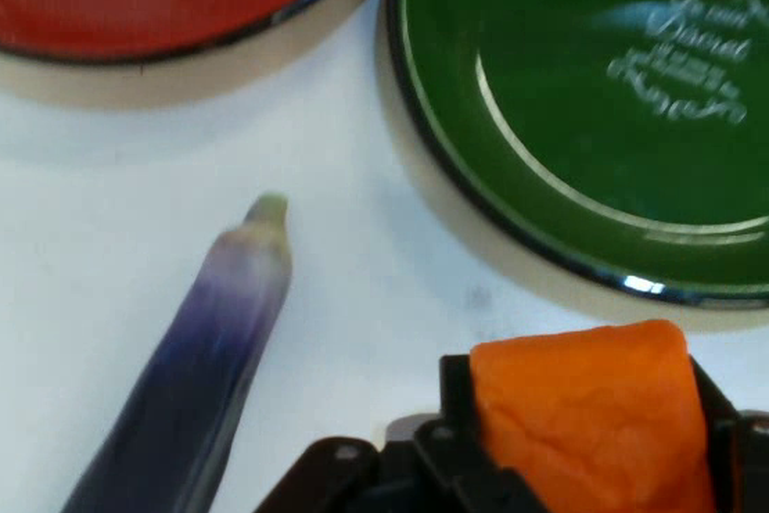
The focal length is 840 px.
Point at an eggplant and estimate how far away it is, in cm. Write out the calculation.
Pixel: (194, 394)
Opposite edges: (135, 381), (234, 434)
Size in pixels = √((234 - 135)² + (434 - 381)²) = 112 px
True size ≈ 3.8 cm
Depth = focal length · true size / size in pixels = 840 · 3.8 / 112 = 28.5 cm
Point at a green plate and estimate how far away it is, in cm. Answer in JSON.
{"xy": [553, 103], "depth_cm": 31.8}
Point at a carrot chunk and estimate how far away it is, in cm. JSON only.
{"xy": [595, 427], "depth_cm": 15.0}
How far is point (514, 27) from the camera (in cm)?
32.6
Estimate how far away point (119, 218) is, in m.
0.318
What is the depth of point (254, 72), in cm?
33.1
